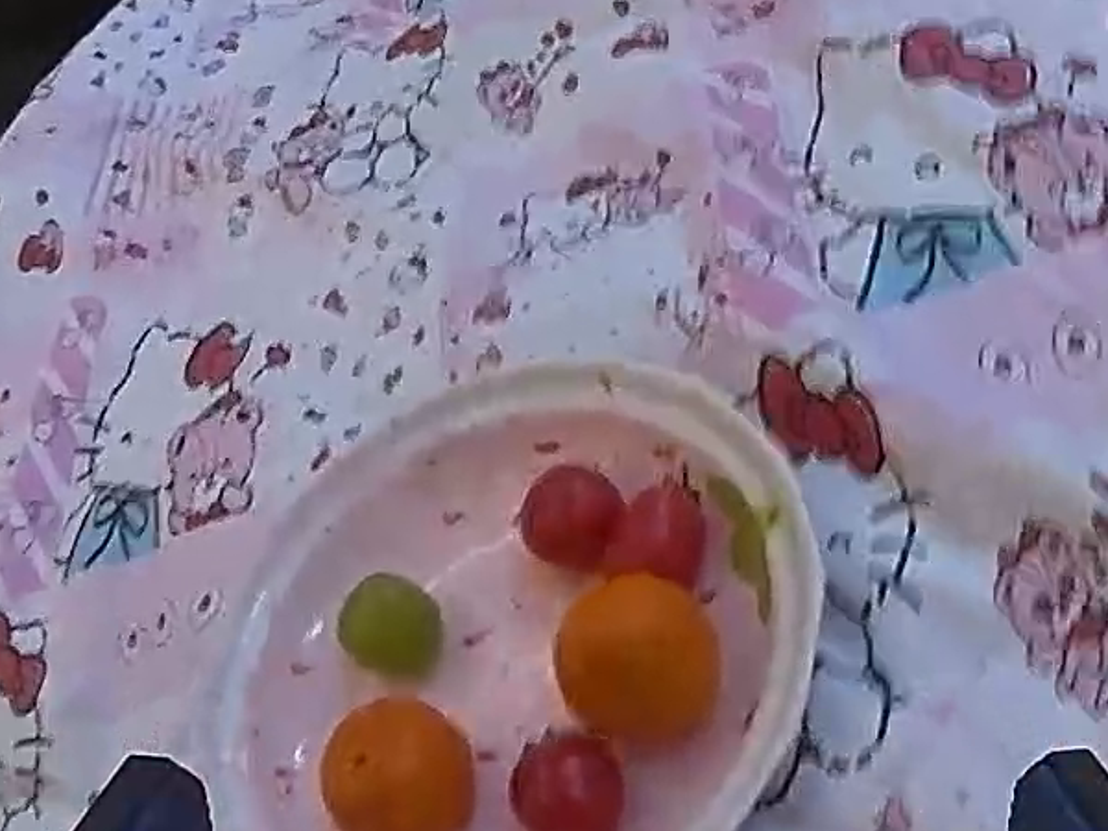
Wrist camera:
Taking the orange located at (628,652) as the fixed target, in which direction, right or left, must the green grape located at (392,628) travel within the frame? Right
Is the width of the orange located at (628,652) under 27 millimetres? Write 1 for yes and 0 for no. 0
